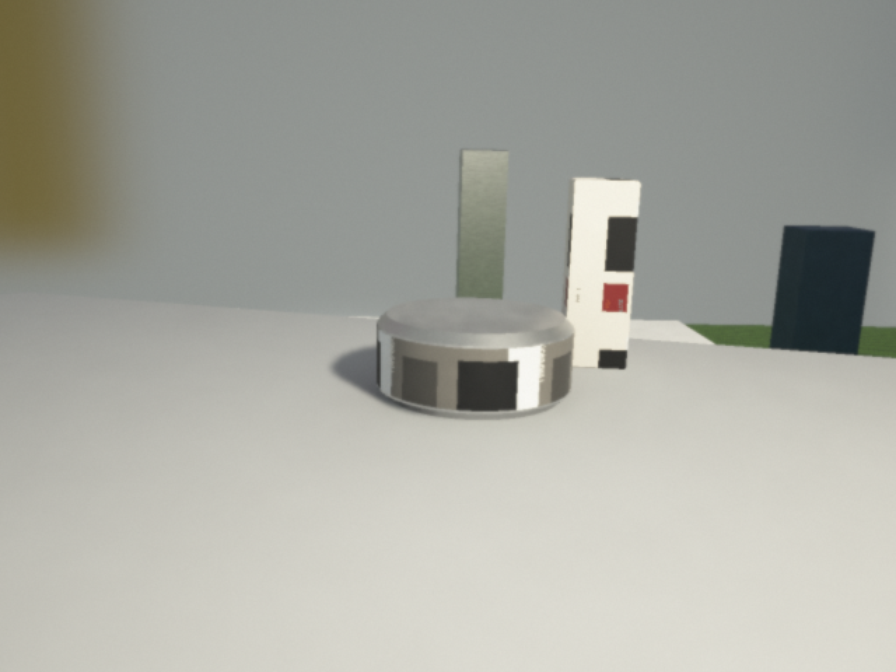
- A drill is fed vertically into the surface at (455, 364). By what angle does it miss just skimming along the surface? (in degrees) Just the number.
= 0
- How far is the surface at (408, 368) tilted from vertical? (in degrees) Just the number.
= 0
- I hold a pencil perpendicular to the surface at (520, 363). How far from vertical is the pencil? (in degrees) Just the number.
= 90
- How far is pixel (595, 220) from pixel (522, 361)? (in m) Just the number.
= 0.103
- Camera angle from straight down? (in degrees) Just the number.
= 77
